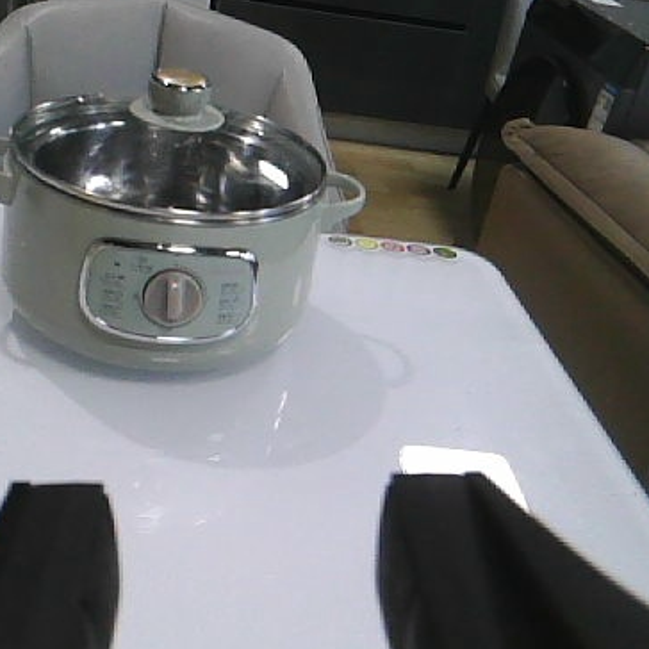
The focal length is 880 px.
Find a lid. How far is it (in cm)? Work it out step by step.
Position in the image: (166, 157)
Edge pixels: (35, 109), (321, 185)
Apparent size = √((321 − 35)² + (185 − 109)²) = 296 px
Physical size ≈ 22.8 cm
Depth = focal length × physical size / apparent size = 880 × 22.8 / 296 = 67.8 cm
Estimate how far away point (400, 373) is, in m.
0.713
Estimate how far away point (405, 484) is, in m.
0.109
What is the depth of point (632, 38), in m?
1.778
